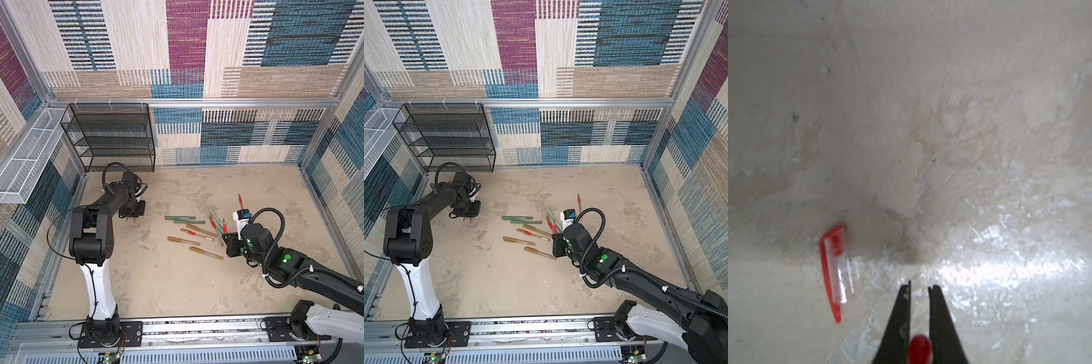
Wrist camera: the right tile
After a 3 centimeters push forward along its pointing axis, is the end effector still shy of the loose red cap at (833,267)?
No
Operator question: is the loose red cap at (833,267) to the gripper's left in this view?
Yes
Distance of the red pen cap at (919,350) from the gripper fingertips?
1.4 inches
